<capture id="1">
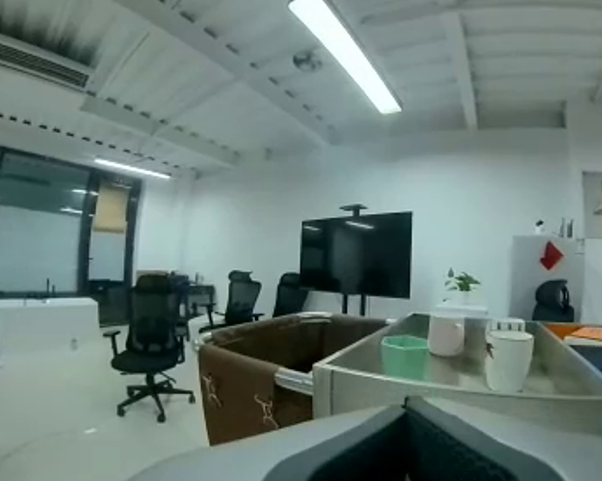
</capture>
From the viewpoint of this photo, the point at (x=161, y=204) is 15.9 ft away.
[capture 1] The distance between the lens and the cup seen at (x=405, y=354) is 1.0 ft.
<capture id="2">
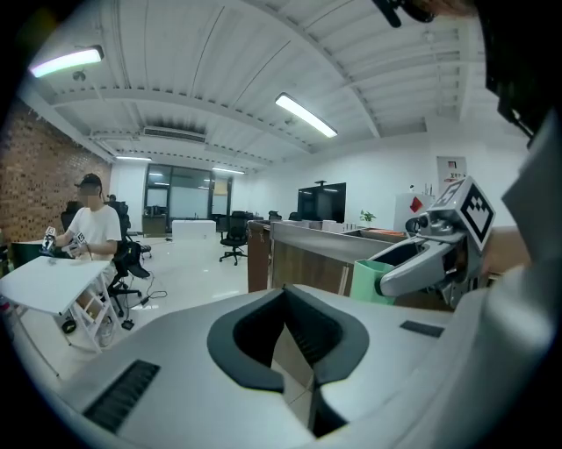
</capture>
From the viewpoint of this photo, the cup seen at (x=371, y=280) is 0.4 ft away.
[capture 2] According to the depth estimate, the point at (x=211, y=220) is 14.6 ft from the camera.
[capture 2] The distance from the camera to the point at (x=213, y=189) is 14.3 ft.
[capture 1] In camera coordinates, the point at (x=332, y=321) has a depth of 2.5 ft.
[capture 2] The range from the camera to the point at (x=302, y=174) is 11.5 ft.
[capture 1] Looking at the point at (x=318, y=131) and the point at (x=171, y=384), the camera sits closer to the point at (x=171, y=384).
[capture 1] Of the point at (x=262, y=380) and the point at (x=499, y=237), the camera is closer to the point at (x=262, y=380).
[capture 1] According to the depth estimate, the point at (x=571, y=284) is 3.5 ft from the camera.
